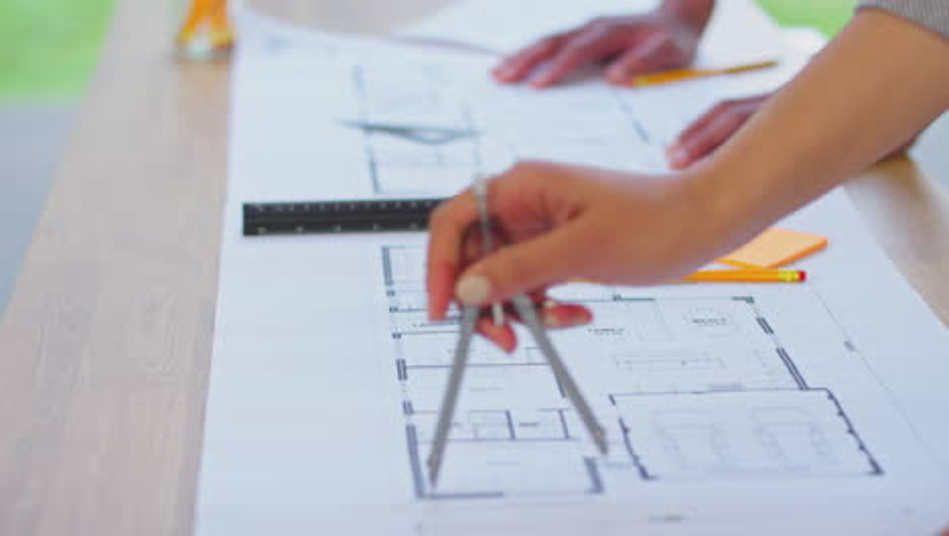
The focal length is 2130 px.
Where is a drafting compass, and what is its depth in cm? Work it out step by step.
Pixel: (465, 348)
Endpoints: (436, 482), (481, 181)
Size in pixels = sqrt((481 - 436)^2 + (482 - 181)^2) = 304 px
True size: about 16.0 cm
Distance = focal length * true size / size in pixels = 2130 * 16.0 / 304 = 112.1 cm
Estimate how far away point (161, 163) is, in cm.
151.8
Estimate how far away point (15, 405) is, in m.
1.191
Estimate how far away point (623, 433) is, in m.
1.171
